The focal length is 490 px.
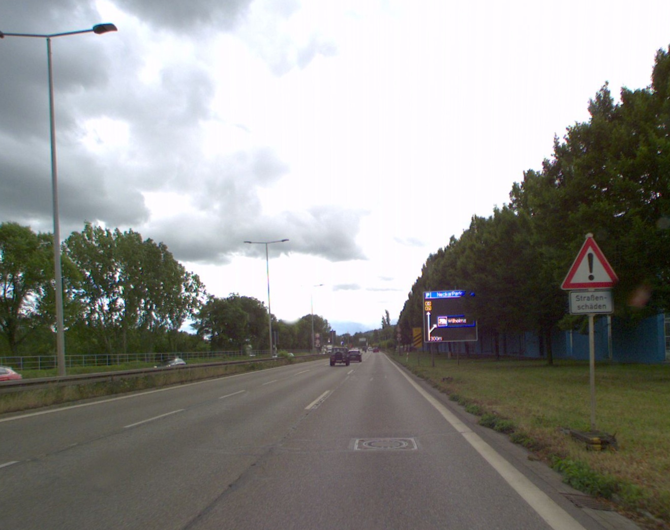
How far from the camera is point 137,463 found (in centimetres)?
659

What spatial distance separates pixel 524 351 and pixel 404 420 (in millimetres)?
42794

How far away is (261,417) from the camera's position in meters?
10.9

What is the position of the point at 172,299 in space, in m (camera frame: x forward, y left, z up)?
(72.53, 22.98, -5.32)

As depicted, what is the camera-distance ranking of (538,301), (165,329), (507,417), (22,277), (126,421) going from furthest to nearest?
(165,329) > (22,277) > (538,301) > (126,421) > (507,417)

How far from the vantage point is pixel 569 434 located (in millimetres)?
6691

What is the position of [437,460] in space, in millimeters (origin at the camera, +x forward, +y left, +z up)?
(6298, -1395, -2619)

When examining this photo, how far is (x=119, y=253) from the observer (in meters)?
62.0

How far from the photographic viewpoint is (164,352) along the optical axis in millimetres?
78333

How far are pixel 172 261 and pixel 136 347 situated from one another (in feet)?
48.3

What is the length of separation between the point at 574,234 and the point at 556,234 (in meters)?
1.44

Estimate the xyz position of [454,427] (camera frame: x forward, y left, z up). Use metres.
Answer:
(8.74, -2.24, -3.00)

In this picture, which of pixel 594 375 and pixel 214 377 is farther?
pixel 214 377

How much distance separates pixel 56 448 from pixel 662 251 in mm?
15212

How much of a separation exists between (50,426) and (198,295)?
7224 centimetres

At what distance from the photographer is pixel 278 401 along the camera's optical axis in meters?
14.4

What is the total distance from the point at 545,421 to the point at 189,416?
7.81 m

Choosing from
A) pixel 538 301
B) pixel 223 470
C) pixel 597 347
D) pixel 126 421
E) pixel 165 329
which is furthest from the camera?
pixel 165 329

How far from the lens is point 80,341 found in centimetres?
6421

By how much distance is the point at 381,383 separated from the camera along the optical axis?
815 inches

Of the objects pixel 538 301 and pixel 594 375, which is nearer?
pixel 594 375

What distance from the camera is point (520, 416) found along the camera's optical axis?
9.03 metres

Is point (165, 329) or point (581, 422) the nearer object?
point (581, 422)
